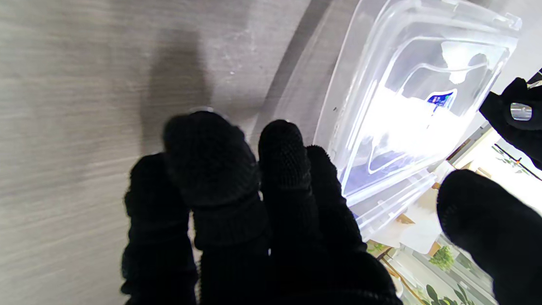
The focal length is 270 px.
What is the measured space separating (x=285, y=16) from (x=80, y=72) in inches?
3.03

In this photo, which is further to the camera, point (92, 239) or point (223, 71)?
point (92, 239)

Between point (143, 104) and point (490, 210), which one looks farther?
point (143, 104)

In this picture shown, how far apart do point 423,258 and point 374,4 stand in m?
0.917

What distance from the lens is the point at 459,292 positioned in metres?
0.736

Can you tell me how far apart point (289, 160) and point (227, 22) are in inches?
2.26

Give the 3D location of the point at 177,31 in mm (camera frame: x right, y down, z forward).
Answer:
(-31, -41, 92)

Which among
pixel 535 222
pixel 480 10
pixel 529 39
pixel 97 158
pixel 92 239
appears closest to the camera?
pixel 535 222

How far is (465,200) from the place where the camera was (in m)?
0.070

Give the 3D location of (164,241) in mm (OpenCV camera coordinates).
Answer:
(-32, 27, 82)

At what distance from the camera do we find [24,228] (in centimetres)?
11.5

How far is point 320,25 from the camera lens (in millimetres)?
126

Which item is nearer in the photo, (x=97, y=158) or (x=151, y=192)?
(x=151, y=192)

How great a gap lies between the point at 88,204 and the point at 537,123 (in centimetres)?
29.3

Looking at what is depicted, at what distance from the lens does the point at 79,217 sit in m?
0.128

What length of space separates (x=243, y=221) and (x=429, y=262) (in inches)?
38.24

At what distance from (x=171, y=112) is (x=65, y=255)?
101 millimetres

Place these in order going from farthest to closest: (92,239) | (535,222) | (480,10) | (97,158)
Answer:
(480,10) > (92,239) > (97,158) > (535,222)

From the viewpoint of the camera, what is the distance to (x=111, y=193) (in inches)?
5.07

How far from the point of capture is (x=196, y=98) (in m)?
0.116

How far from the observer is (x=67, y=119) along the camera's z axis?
9.3cm

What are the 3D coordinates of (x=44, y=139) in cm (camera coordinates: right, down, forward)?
(-7.6, -0.4, 9.3)

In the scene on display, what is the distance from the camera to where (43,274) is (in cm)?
14.3
